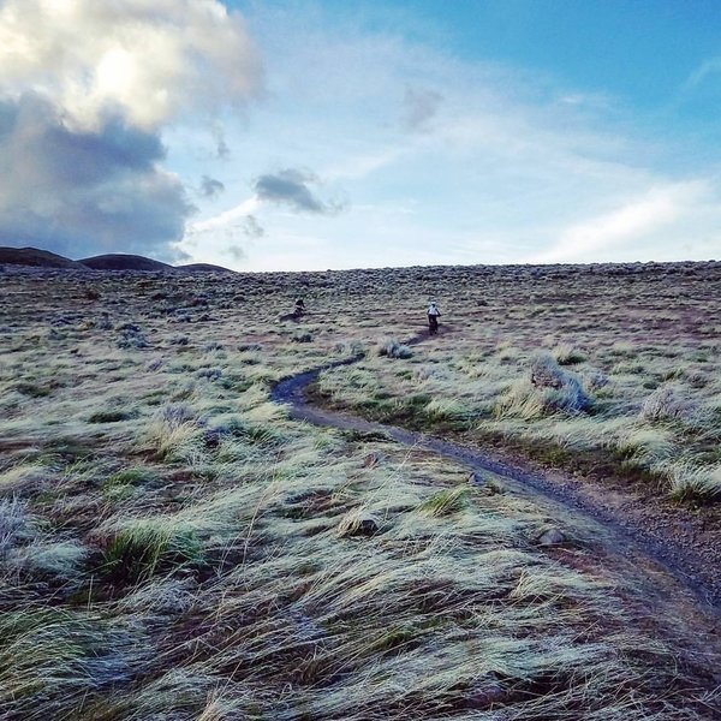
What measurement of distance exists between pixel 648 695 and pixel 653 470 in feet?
14.7

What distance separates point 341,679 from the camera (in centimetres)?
289

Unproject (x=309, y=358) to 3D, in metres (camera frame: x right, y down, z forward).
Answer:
(-2.00, -0.07, 20.88)

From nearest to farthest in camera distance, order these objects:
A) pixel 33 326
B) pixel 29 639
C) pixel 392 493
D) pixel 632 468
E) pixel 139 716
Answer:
pixel 139 716 → pixel 29 639 → pixel 392 493 → pixel 632 468 → pixel 33 326

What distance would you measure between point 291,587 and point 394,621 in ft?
2.73

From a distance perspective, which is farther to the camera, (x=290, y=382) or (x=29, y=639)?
(x=290, y=382)

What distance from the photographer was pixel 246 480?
6320mm

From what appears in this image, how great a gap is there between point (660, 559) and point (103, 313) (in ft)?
153

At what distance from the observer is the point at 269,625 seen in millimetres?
3299

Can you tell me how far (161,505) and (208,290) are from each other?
56.7 metres

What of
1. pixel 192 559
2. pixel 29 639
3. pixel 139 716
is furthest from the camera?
pixel 192 559

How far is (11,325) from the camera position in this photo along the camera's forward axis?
3688 cm

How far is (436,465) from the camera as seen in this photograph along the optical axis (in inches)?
277

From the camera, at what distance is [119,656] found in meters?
3.01

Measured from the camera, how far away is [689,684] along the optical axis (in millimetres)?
2961

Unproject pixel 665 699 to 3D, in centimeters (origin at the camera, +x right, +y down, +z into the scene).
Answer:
(159, 177, 278)

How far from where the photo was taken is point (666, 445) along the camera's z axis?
7355 mm

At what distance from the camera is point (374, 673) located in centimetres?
287

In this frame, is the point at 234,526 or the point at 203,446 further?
the point at 203,446

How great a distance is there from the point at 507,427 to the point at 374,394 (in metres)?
4.28

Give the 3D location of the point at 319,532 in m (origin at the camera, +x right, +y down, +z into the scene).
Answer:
(-0.38, 1.57, 4.84)

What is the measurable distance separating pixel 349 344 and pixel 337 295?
1304 inches
